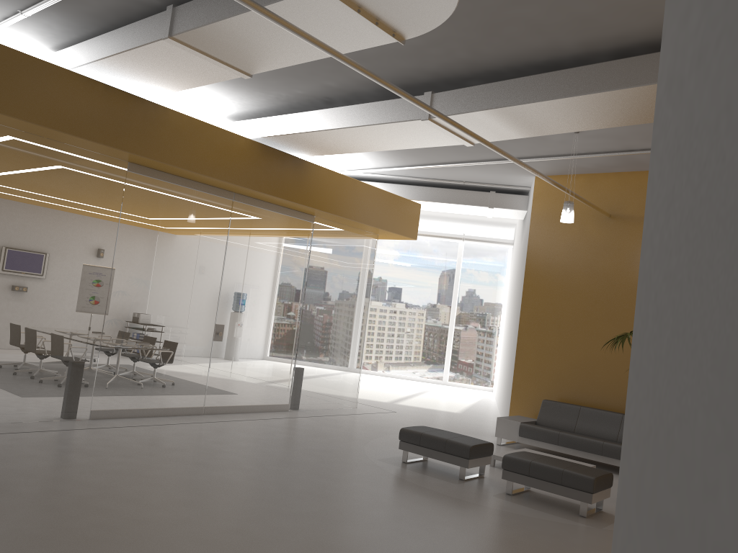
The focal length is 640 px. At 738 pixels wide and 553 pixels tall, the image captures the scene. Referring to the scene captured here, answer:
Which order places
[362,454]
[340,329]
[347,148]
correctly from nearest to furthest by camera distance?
[362,454], [347,148], [340,329]

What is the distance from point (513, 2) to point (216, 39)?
8.98ft

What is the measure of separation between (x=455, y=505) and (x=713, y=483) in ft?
15.0

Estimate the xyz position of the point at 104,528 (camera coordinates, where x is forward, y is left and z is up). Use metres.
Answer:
(4.46, 1.85, -1.76)

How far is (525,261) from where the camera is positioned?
11.1 metres

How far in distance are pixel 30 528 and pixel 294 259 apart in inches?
259

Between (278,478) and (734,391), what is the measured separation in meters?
5.20

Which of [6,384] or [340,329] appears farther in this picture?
[340,329]

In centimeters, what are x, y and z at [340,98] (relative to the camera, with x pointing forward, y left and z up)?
(839, 37, 234)

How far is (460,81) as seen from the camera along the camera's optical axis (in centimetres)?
732

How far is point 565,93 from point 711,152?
4.31m

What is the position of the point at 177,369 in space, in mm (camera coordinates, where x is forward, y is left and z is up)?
(8903, 2666, -1290)

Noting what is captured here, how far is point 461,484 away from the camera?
7.00m

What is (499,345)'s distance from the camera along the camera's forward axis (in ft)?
59.8

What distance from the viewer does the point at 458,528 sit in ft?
17.9

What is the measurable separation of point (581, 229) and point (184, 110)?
656 cm

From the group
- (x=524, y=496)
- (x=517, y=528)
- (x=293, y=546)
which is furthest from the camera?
(x=524, y=496)

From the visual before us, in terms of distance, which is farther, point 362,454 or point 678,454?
point 362,454

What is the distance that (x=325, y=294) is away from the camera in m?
11.1

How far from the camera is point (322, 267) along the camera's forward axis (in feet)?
36.1

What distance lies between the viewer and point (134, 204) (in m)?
8.27

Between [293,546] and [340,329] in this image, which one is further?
[340,329]

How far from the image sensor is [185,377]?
901 centimetres
